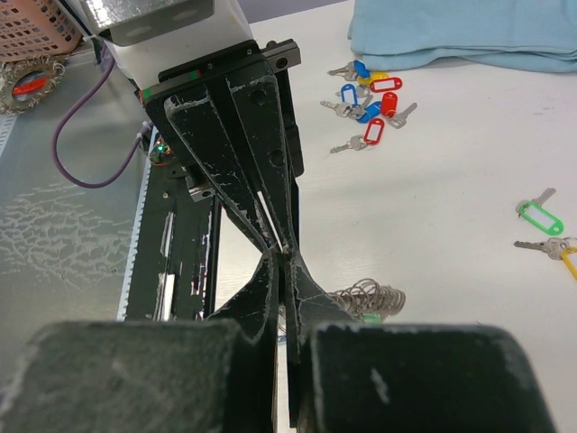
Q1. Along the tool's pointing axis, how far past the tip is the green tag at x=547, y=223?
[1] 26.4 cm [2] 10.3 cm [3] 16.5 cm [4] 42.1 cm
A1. [3]

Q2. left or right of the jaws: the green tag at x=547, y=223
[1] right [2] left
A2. [1]

